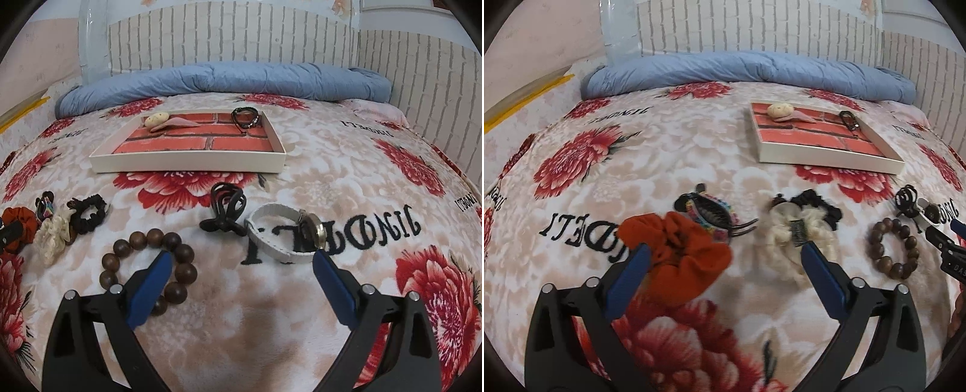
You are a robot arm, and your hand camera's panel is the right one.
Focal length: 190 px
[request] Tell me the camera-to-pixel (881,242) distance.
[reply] 159 millimetres
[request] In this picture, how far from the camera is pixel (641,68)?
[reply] 682 millimetres
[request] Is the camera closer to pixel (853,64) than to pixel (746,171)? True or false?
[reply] false
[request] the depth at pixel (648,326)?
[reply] 114 millimetres
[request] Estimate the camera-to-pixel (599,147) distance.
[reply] 334 millimetres
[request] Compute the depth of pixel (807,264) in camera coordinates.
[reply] 101 millimetres
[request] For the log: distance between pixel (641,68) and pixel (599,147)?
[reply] 614 millimetres
